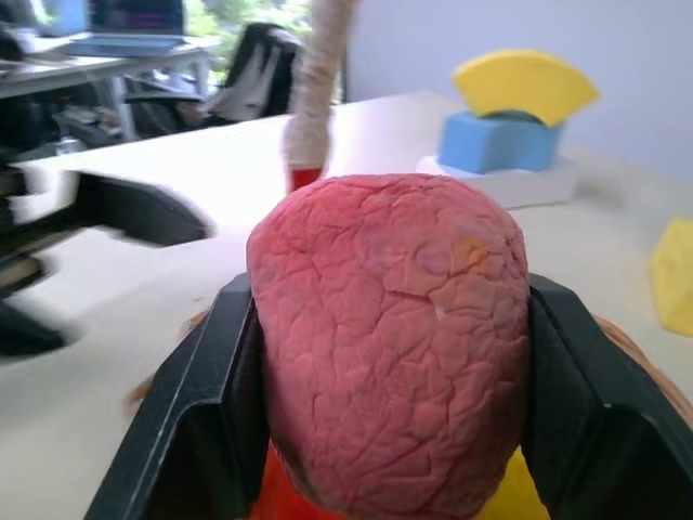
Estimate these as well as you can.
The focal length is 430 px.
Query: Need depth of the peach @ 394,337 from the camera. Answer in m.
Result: 0.064
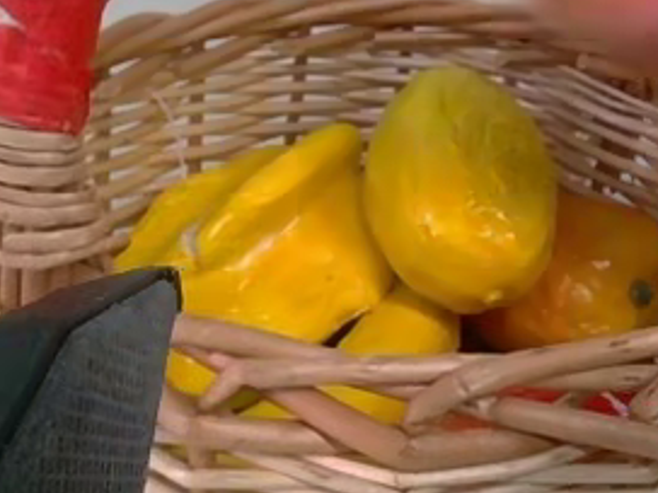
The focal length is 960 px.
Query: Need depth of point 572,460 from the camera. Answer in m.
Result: 0.137
